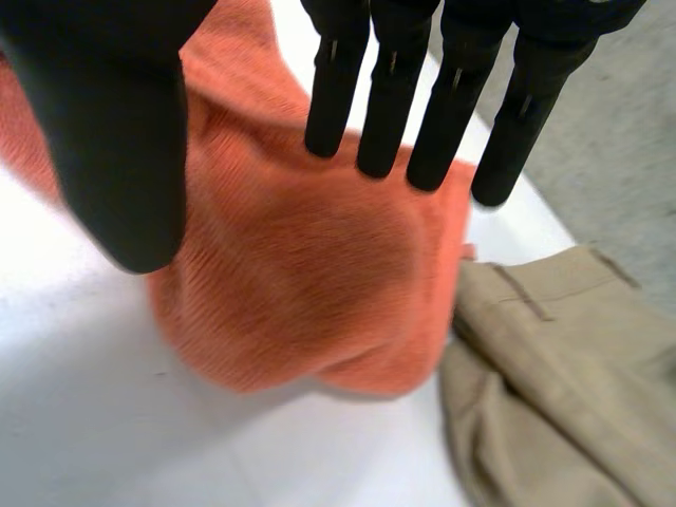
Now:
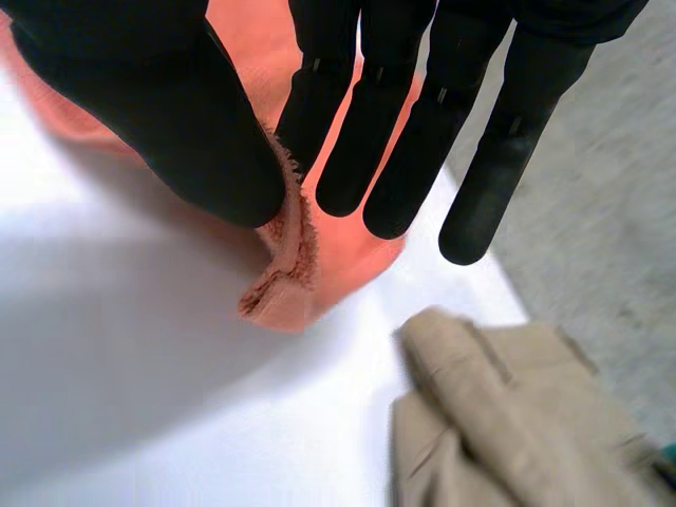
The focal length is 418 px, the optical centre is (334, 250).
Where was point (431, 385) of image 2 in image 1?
[469, 331]
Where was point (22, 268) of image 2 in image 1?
[102, 314]
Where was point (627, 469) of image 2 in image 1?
[666, 378]
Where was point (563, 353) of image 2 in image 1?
[600, 274]
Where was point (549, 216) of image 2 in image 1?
[579, 126]
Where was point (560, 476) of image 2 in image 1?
[595, 399]
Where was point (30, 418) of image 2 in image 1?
[141, 431]
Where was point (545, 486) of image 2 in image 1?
[581, 410]
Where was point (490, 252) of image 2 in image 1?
[521, 176]
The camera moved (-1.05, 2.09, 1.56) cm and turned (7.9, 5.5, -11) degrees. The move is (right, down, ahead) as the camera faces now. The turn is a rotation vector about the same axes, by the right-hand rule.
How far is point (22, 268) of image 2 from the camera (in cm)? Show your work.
Same point in image 1: (102, 314)
Lens distortion: small
With the camera's turn undone = (102, 314) rotated by (-7.9, -5.5, 11) degrees = (25, 326)
Shift in y = 326 - 268 = 58 px
Pixels from centre = 326 - 250 = 76 px
Depth = (focal length · move down - pixels from centre · move ahead) / shift = (418 · 2.09 - 76 · 1.56) / 58 = (873.62 - 118.56) / 58 = 755.06 / 58 = 13.0 cm
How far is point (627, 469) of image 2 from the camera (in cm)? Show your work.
Same point in image 1: (666, 378)
Lens distortion: small
With the camera's turn undone = (666, 378) rotated by (-7.9, -5.5, 11) degrees = (588, 491)
Shift in x = 588 - 627 = -39 px
Pixels from centre = 588 - 334 = 254 px
Depth = (focal length · move right - pixels from centre · move ahead) / shift = (418 · (-1.05) - 254 · 1.56) / (-39) = (-438.9 - 396.24) / (-39) = -835.14 / (-39) = 21.4 cm
